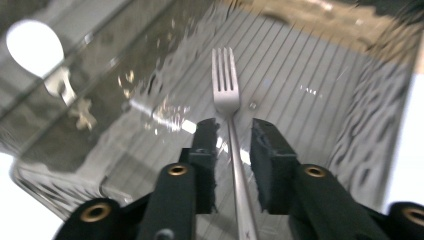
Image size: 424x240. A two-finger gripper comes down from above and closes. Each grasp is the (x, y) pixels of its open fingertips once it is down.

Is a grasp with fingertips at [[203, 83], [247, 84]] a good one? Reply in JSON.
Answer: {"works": true}

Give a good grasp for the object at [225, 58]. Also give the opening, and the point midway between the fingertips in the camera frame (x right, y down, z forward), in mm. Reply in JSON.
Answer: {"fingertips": [[200, 81], [248, 79]], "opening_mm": 46, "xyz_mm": [12, -38, 208]}

